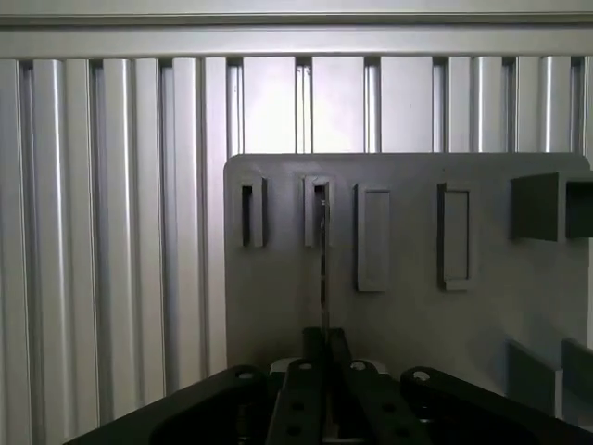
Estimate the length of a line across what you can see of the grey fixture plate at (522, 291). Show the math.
Real span ≈ 20.5 cm
Edges: (226, 273), (586, 273)
Apparent span = 586 - 226 = 360 px
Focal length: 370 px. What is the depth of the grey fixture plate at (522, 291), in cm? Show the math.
Depth = focal length * real span / apparent span = 370 * 20.5 / 360 = 21.1 cm
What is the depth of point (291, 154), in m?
0.204
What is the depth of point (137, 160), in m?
0.210
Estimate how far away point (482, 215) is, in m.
0.202
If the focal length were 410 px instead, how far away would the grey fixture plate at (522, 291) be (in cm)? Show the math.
Depth = focal length * real span / apparent span = 410 * 20.5 / 360 = 23.3 cm
